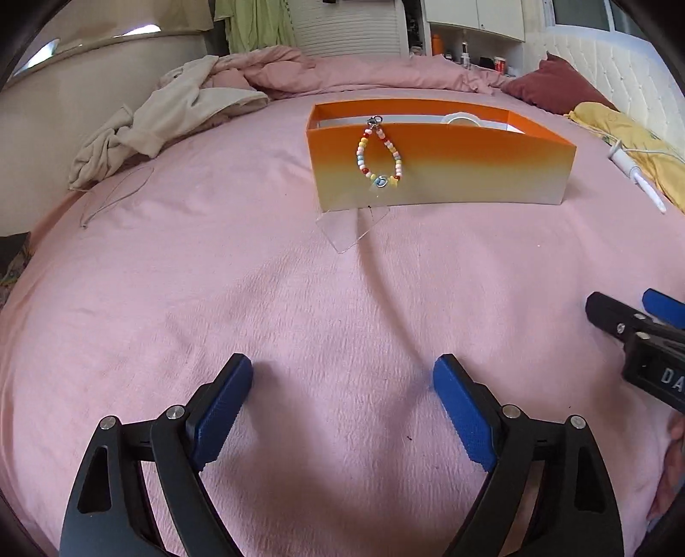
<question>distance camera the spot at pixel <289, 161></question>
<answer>approximately 10.9in</answer>
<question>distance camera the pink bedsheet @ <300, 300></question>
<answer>approximately 5.3in</answer>
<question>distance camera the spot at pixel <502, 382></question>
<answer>approximately 3.6in</answer>
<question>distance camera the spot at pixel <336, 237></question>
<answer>approximately 6.5in</answer>
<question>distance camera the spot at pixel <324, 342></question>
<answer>approximately 4.6in</answer>
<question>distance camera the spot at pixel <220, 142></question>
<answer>approximately 16.9in</answer>
